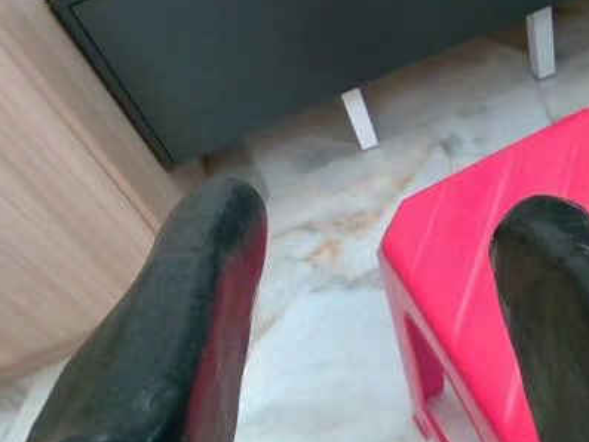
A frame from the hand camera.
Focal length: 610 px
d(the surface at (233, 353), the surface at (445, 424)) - 68.2cm.
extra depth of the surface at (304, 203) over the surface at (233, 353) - 112.1cm.
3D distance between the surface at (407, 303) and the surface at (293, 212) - 73.9cm.
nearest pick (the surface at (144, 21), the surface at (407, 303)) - The surface at (407, 303).
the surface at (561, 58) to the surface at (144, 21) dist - 85.6cm.
